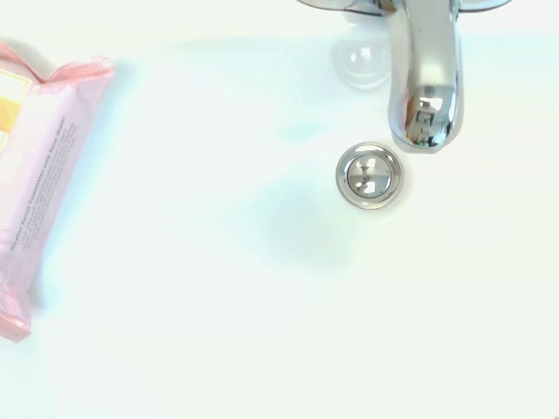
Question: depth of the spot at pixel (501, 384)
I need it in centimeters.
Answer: 44.0 cm

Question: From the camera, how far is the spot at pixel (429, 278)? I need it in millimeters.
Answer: 448 mm

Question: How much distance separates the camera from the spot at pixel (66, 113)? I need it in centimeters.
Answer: 42.8 cm

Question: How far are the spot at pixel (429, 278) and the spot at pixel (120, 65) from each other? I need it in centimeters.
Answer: 33.0 cm

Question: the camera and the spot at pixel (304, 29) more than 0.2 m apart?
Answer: yes

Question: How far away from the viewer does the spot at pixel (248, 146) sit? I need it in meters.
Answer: 0.463 m

